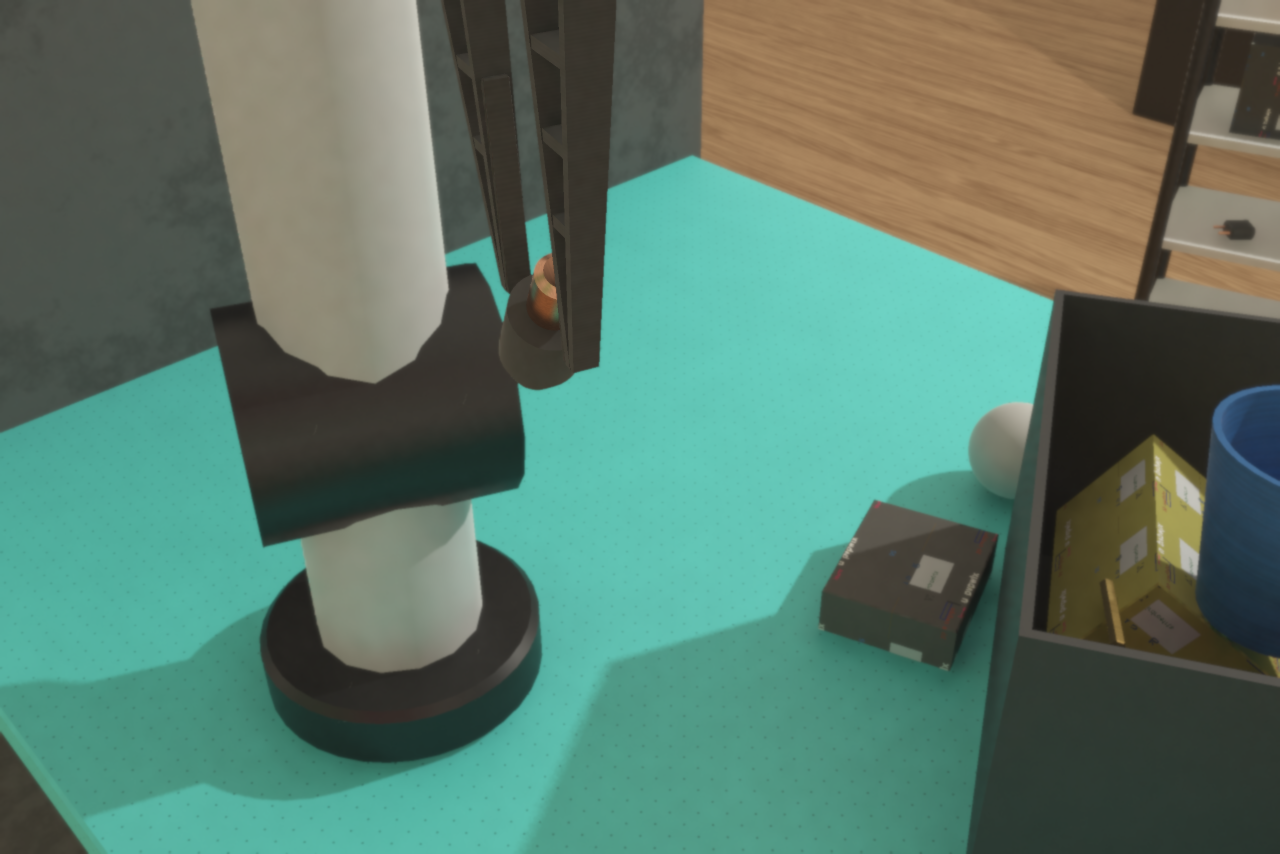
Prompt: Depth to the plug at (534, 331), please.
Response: 233 millimetres.

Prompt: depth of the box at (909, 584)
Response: 693 millimetres.

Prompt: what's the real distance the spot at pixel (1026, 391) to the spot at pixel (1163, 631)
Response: 366 millimetres.

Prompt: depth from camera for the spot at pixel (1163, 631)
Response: 548 millimetres.

